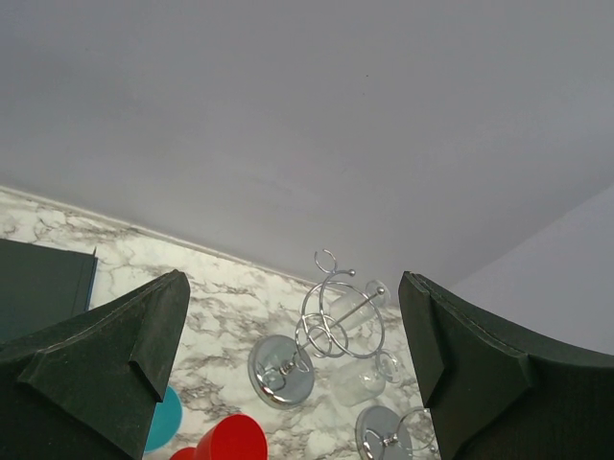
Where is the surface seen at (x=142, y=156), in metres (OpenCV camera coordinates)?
(-0.293, -0.136, 0.653)

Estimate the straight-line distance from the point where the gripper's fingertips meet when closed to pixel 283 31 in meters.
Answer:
0.479

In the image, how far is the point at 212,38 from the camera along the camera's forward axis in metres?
0.518

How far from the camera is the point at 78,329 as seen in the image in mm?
89

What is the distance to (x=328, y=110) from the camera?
0.625m

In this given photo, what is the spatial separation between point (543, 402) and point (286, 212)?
29.25 inches

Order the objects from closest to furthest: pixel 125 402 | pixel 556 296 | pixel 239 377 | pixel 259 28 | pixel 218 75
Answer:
pixel 125 402
pixel 259 28
pixel 218 75
pixel 239 377
pixel 556 296

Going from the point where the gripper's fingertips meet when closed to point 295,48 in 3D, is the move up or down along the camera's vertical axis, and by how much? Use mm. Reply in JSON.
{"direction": "up", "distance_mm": 288}

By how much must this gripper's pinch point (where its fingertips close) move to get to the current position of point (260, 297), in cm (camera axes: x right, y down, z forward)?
(-10.5, 12.3, 69.9)

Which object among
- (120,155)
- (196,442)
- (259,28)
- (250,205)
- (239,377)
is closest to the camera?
(259,28)

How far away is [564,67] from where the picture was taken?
0.604 m

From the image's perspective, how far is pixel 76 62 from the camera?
0.522m

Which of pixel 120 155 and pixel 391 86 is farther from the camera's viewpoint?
pixel 120 155

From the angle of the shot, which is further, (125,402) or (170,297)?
(170,297)

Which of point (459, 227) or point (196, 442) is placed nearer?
point (196, 442)

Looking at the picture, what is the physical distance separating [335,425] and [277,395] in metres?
0.151

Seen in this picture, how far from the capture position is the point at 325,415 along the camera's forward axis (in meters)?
0.763

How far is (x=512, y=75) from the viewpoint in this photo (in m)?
0.608

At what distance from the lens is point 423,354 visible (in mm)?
126

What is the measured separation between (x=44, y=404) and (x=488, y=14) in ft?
2.138

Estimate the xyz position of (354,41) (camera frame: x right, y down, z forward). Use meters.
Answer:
(0.064, -0.280, 0.541)

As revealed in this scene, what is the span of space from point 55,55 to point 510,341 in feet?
2.113

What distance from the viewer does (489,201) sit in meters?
0.835

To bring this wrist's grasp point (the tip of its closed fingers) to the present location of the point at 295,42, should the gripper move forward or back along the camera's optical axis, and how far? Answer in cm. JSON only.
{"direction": "forward", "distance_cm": 38.5}

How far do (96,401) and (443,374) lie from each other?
3.56 inches

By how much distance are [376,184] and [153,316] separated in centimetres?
68.3

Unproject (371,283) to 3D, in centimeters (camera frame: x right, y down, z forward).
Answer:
(11.7, 9.2, 71.4)
